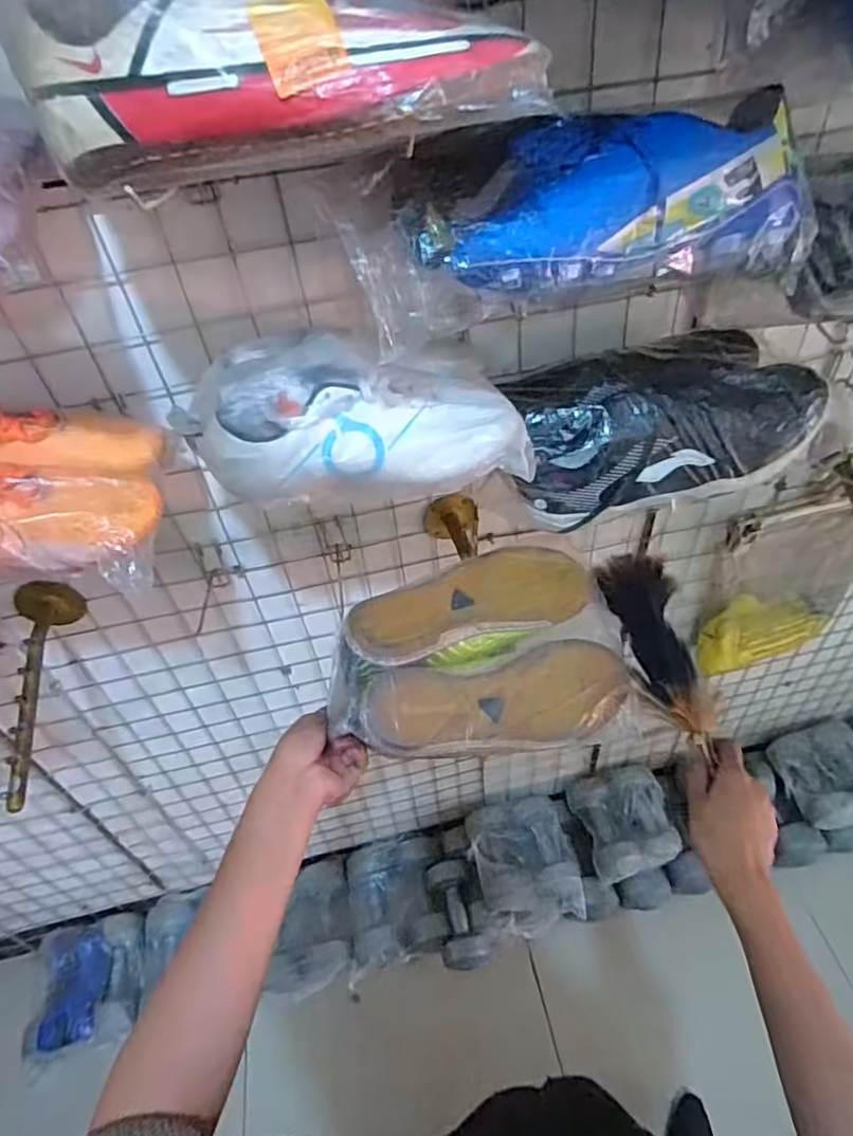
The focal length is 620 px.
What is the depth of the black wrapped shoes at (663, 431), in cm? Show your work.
Edge pixels: (513, 482), (829, 403)
Actual size parallel to the image plane ≈ 30.3 cm
Size in pixels = sqrt((829 - 513)^2 + (482 - 403)^2) = 326 px
Distance = focal length * actual size / size in pixels = 620 * 30.3 / 326 = 57.6 cm
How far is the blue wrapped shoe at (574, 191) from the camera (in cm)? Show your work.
Edge pixels: (394, 223), (804, 172)
Actual size parallel to the image plane ≈ 28.4 cm
Size in pixels = sqrt((804 - 394)^2 + (223 - 172)^2) = 413 px
Distance = focal length * actual size / size in pixels = 620 * 28.4 / 413 = 42.6 cm
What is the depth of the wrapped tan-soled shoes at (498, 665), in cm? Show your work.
Edge pixels: (330, 682), (630, 682)
Actual size parallel to the image plane ≈ 28.5 cm
Size in pixels = 630 - 330 = 300 px
Distance = focal length * actual size / size in pixels = 620 * 28.5 / 300 = 58.9 cm
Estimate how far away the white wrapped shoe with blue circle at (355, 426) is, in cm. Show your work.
Edge pixels: (177, 419), (523, 419)
Actual size parallel to the image plane ≈ 27.7 cm
Size in pixels = 523 - 177 = 346 px
Distance = focal length * actual size / size in pixels = 620 * 27.7 / 346 = 49.6 cm
